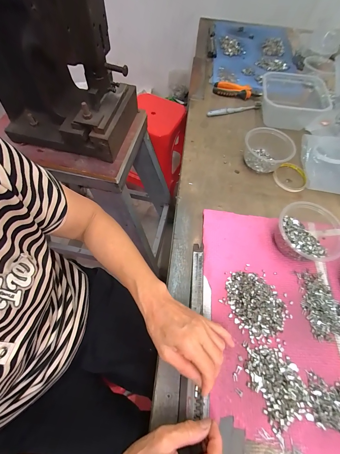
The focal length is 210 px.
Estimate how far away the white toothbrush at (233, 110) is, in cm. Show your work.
Edge pixels: (206, 114), (261, 104)
Physical span across the line of sight ≈ 17.1 cm
Apparent span = √((261 − 206)² + (114 − 104)²) = 56 px
Depth = focal length × physical span / apparent span = 210 × 17.1 / 56 = 64.1 cm
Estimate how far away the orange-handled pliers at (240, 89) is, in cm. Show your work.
Edge pixels: (213, 86), (262, 95)
Physical span across the line of sight ≈ 15.8 cm
Apparent span = √((262 − 213)² + (95 − 86)²) = 50 px
Depth = focal length × physical span / apparent span = 210 × 15.8 / 50 = 66.4 cm
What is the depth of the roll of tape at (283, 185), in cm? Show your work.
Edge pixels: (272, 177), (306, 177)
Physical span across the line of sight ≈ 8.3 cm
Apparent span = 306 − 272 = 34 px
Depth = focal length × physical span / apparent span = 210 × 8.3 / 34 = 51.3 cm
